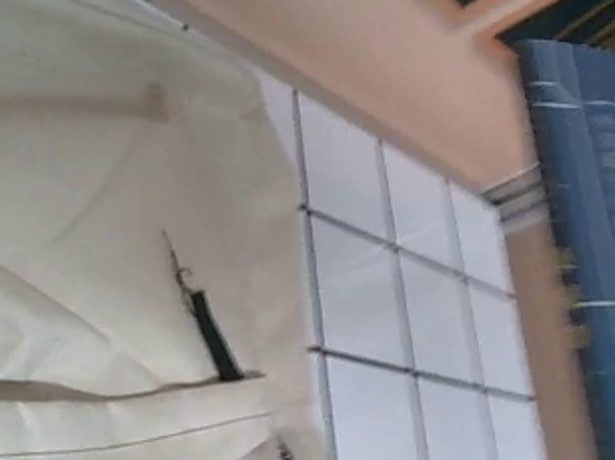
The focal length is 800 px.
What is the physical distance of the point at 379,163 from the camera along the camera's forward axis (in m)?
0.64

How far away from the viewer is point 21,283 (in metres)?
0.31

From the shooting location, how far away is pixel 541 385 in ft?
2.37

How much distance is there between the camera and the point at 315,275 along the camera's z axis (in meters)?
0.52

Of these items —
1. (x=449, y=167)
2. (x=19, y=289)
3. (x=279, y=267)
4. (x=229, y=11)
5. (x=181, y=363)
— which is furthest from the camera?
(x=449, y=167)

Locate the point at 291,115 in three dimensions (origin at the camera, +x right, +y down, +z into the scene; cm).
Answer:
(-1.0, -8.0, 56.8)

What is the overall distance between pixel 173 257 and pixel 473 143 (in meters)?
0.45

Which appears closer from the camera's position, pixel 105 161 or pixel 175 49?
pixel 105 161

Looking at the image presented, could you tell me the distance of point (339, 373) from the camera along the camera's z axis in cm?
50.1

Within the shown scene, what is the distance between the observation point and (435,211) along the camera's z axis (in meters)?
0.69

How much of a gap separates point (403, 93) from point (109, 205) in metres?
0.38

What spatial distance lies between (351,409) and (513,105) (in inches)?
13.18

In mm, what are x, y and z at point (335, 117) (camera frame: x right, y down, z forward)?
(22, -85, 614)

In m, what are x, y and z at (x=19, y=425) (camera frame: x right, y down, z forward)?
(-0.103, 0.070, 0.285)

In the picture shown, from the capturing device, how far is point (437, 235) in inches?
26.42

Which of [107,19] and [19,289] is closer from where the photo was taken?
[19,289]

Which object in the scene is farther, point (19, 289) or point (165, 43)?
point (165, 43)

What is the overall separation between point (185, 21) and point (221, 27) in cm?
3.5

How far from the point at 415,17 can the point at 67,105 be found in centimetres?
31.5

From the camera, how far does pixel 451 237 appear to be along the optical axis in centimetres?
69.3

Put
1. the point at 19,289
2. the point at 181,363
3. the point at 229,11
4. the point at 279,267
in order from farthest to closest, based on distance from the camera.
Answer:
1. the point at 229,11
2. the point at 279,267
3. the point at 181,363
4. the point at 19,289

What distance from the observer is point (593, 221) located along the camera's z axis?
0.18 m

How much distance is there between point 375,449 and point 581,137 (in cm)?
35.6
